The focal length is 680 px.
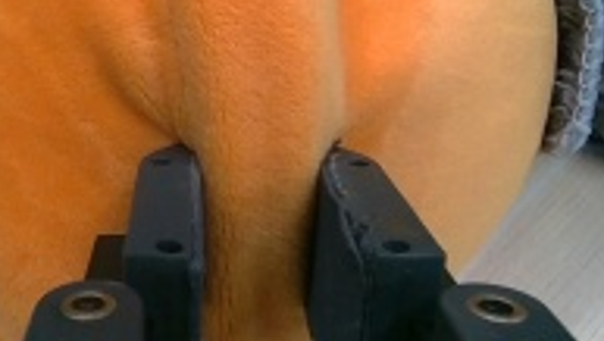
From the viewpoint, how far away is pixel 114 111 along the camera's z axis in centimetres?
9.6

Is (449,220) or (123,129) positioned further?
(449,220)

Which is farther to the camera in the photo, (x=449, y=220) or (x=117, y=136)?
(x=449, y=220)

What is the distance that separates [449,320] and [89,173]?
0.056 meters

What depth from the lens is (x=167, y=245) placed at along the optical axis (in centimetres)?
7.6

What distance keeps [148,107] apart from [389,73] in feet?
0.120

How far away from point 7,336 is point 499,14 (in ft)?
0.348

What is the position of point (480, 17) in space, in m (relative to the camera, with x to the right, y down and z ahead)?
(0.031, -0.028, 0.128)

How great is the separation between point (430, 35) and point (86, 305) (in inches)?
3.11

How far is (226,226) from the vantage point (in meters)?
0.096

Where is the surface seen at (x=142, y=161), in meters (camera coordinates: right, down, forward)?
(-0.023, -0.001, 0.093)

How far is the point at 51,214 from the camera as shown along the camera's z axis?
0.336 ft

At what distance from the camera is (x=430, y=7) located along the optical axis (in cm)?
12.2

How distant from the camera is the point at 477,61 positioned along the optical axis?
5.04 inches

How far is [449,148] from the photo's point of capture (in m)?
0.117

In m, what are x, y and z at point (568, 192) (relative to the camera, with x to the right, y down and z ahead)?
(0.077, 0.006, 0.214)

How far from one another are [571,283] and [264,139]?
0.128 metres

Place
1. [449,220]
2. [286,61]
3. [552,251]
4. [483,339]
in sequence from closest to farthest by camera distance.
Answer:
[483,339]
[286,61]
[449,220]
[552,251]

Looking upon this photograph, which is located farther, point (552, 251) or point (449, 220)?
point (552, 251)

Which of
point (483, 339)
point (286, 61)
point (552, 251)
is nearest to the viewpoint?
point (483, 339)

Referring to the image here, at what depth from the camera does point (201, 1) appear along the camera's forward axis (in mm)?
106

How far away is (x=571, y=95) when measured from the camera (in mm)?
165
